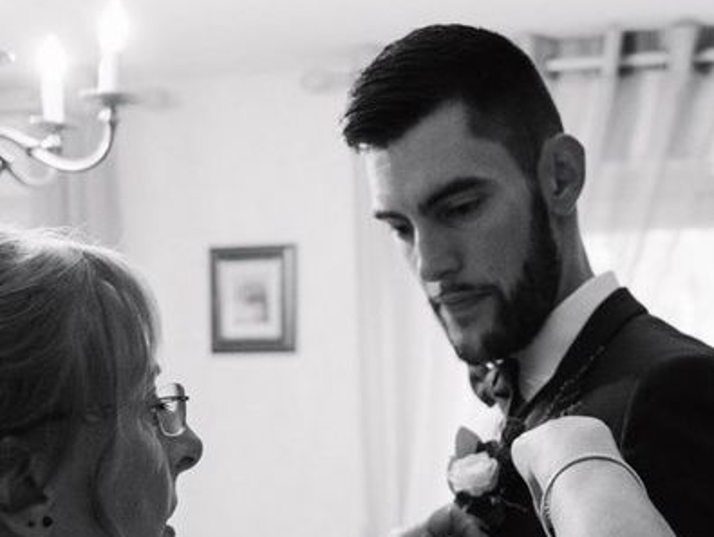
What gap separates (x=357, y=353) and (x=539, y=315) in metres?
3.83

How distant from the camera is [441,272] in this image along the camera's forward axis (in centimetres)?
163

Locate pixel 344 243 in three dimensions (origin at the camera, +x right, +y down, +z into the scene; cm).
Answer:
(-5, -10, 549)

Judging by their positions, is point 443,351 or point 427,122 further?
point 443,351

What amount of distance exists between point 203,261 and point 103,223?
1.41 feet

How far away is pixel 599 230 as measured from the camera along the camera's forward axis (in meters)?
5.13

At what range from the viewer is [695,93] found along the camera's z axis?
5.04 metres

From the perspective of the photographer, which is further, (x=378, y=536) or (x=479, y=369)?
(x=378, y=536)

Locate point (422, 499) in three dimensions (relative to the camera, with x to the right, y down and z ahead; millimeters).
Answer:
(233, 829, 5142)

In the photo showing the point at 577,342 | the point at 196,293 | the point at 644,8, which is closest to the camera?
the point at 577,342

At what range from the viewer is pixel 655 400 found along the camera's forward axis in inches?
51.4

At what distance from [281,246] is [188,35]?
89cm

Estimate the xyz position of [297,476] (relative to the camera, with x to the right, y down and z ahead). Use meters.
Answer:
(-0.23, 0.80, 5.54)

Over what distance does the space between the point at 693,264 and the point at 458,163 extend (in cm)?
374

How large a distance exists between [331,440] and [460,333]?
3.91 m

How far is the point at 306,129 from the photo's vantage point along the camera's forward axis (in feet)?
18.4

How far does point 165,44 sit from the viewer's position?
533 centimetres

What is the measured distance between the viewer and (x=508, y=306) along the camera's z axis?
5.26ft

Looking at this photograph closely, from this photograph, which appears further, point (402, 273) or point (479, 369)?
point (402, 273)

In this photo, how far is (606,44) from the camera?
16.6ft

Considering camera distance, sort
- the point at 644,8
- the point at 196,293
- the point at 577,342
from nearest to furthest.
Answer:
the point at 577,342 → the point at 644,8 → the point at 196,293

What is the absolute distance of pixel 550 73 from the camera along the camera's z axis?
5183 millimetres

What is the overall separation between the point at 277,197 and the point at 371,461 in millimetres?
1108
